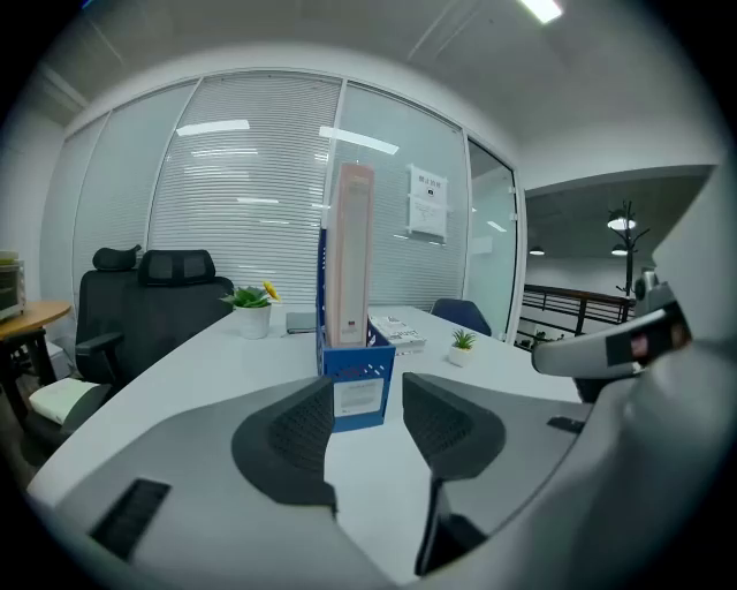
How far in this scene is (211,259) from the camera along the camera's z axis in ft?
2.041

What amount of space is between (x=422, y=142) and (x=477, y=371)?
1438mm

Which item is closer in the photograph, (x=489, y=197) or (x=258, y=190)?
(x=258, y=190)

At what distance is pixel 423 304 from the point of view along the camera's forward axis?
1154 millimetres

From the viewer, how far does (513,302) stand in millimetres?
1671

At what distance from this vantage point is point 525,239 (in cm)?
155.3

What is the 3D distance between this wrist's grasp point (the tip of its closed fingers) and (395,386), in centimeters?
23.1

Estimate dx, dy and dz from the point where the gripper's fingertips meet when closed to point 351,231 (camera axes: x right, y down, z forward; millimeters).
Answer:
(-23, -114, 53)

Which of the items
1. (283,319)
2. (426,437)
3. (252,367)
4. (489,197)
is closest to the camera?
(426,437)

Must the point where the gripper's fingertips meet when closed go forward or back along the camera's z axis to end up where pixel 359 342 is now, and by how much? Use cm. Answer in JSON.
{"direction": "forward", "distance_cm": 7.2}

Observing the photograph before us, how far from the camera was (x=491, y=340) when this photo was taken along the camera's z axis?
0.536 m

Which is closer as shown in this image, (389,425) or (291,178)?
(389,425)

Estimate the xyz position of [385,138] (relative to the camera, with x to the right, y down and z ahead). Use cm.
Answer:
(12.0, -100.6, 91.3)

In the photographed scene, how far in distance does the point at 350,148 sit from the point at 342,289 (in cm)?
110.7

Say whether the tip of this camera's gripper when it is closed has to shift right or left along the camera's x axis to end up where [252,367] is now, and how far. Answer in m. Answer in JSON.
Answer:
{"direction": "left", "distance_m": 0.247}

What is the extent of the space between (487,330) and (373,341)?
1038 millimetres

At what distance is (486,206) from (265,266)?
6.077 ft

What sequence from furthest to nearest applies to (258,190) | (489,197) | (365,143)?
(489,197) > (365,143) > (258,190)

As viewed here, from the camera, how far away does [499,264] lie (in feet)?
4.953

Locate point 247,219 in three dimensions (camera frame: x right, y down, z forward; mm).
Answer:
(-607, -373, 743)

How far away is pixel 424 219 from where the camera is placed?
105.2cm

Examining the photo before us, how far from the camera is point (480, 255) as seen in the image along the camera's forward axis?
1378mm

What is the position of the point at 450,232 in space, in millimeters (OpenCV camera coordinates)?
(610, -441, 1155)

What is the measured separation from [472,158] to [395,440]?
199.3cm

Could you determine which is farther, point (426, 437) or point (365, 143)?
point (365, 143)

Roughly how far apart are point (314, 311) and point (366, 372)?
24.97 inches

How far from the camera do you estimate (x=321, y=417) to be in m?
0.075
